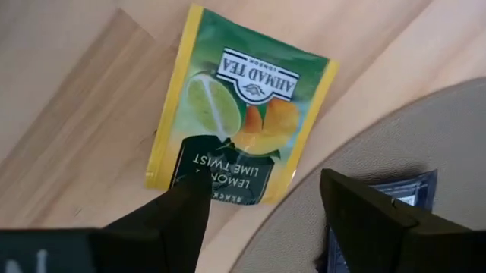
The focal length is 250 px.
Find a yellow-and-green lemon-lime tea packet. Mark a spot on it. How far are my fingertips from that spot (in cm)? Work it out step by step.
Where the fingertips would meet: pixel (267, 181), depth: about 11.0 cm
Yellow-and-green lemon-lime tea packet: pixel (239, 99), depth: about 10.2 cm
Forward = object depth - fingertip depth = 10.2 - 11.0 = -0.8 cm
Right of the fingertips: about -1.2 cm
Down from the fingertips: about -3.5 cm
Straight-line distance = sqrt(forward^2 + right^2 + down^2) = sqrt((-0.8)^2 + (-1.2)^2 + (-3.5)^2) = 3.8 cm
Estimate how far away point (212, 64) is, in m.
0.096
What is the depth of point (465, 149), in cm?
14.6
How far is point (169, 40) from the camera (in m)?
0.093
